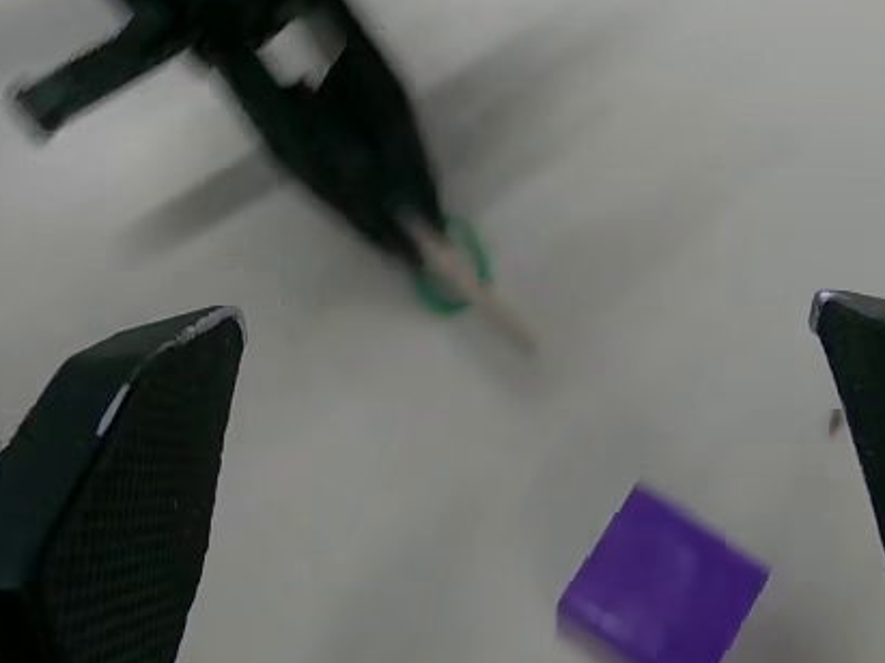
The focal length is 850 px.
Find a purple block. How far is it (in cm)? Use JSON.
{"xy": [662, 595], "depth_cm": 15.1}
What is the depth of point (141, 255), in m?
0.229
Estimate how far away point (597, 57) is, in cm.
26.8
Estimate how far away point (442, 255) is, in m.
0.206
